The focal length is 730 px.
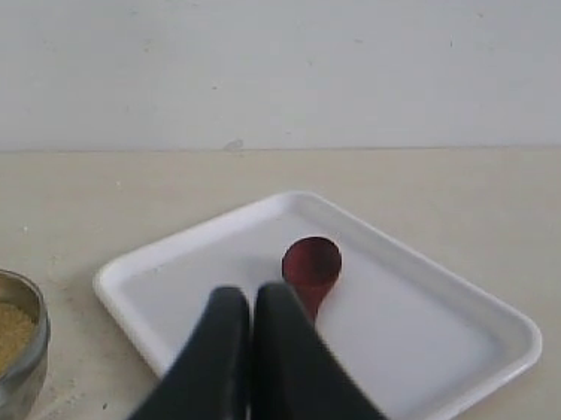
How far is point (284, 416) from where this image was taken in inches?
3.24

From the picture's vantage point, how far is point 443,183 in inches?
24.70

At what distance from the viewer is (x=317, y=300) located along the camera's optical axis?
0.49 metres

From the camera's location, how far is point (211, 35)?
26.51 inches

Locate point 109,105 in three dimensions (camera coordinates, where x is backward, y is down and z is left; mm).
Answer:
(-737, -107, 174)

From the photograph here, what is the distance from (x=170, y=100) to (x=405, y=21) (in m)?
0.24

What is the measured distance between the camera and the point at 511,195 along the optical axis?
0.60 meters

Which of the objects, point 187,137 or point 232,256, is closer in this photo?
point 232,256

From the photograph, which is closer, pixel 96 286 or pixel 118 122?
pixel 96 286

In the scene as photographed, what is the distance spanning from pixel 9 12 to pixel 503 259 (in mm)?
509

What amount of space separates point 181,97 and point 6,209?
0.19 metres

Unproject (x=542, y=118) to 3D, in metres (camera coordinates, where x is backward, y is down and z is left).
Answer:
(-0.654, -0.081, -0.230)

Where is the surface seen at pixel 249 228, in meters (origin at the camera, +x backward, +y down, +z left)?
(-0.591, 0.015, 0.025)

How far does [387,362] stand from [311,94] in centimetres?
31.4

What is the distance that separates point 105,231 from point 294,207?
160 millimetres

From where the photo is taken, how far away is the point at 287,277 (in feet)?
1.66

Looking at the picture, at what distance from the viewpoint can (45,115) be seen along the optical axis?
2.495 ft

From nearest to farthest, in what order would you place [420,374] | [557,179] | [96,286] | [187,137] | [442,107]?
[420,374], [96,286], [557,179], [442,107], [187,137]

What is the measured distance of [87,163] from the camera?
74.2 centimetres

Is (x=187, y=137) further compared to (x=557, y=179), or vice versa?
(x=187, y=137)

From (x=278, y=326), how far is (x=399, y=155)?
1.958 ft

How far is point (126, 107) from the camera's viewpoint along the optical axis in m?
0.74

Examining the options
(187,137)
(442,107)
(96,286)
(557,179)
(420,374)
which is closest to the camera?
(420,374)
